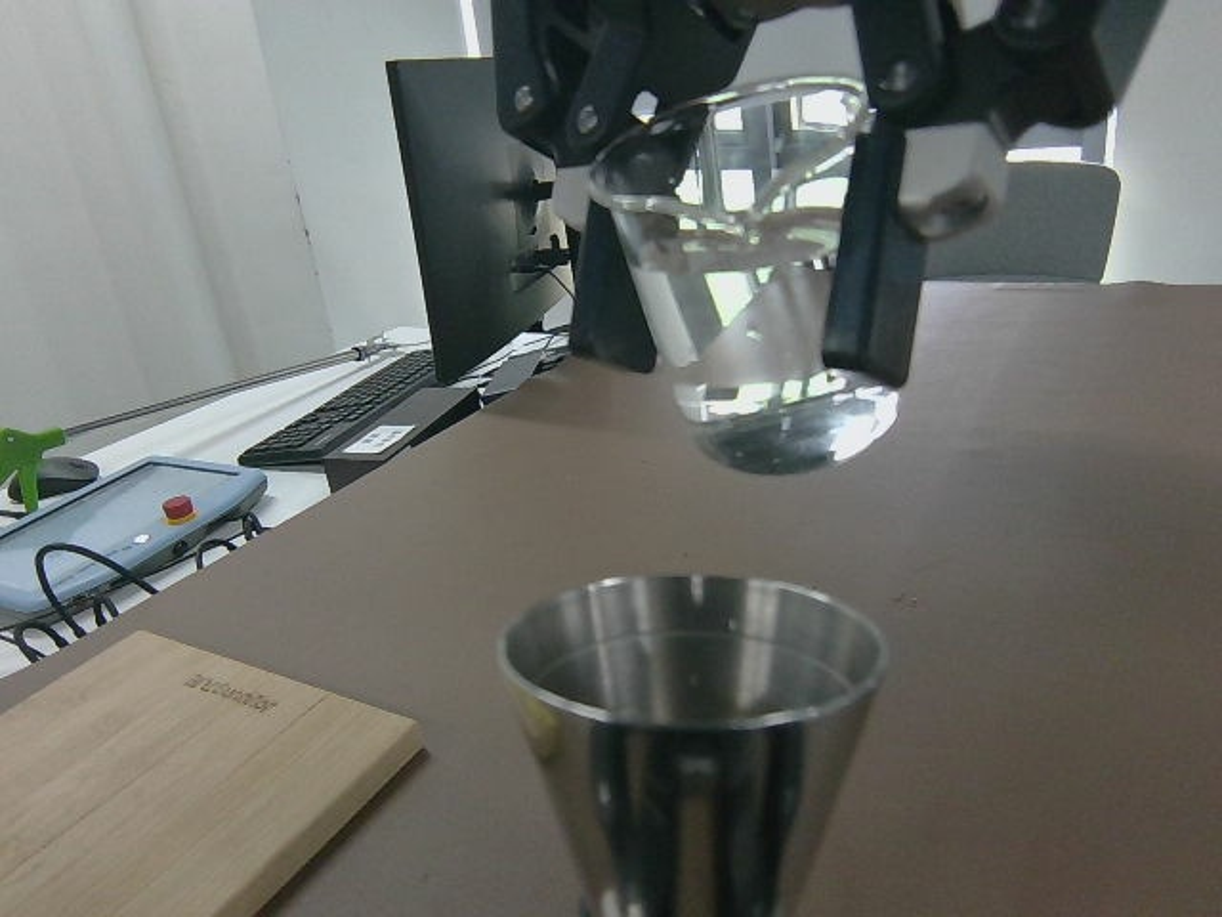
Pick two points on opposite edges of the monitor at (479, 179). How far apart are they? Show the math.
Physical size ≈ 31.3 cm
Opposite edges: (460, 60), (507, 342)
Size in pixels = √((507 - 460)² + (342 - 60)²) = 286 px
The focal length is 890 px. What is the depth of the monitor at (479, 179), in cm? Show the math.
Distance from the camera = focal length × physical size / size in pixels = 890 × 31.3 / 286 = 97.4 cm
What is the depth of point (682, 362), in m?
0.169
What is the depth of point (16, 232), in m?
2.310
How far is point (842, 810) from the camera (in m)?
0.393
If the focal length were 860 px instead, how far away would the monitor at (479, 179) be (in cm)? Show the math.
Distance from the camera = focal length × physical size / size in pixels = 860 × 31.3 / 286 = 94.1 cm
